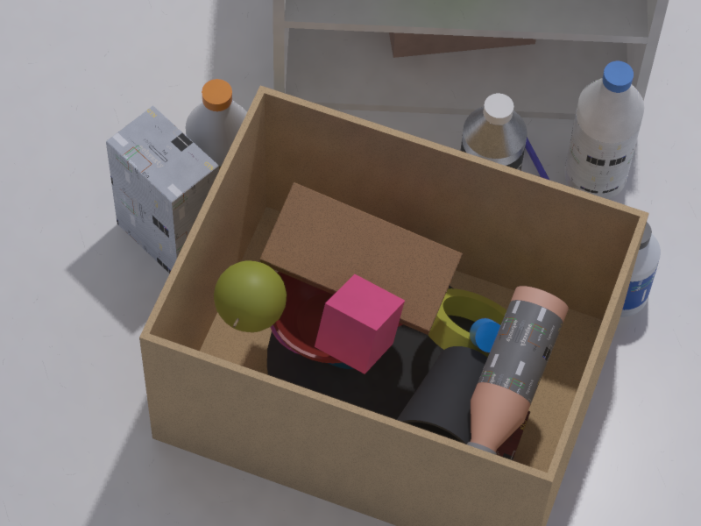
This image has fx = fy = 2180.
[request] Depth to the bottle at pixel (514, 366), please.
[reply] 206 cm.
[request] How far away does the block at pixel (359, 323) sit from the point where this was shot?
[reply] 202 cm.
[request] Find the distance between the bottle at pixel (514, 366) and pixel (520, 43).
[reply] 50 cm.
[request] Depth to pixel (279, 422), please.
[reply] 205 cm.
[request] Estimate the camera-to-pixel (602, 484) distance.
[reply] 219 cm.
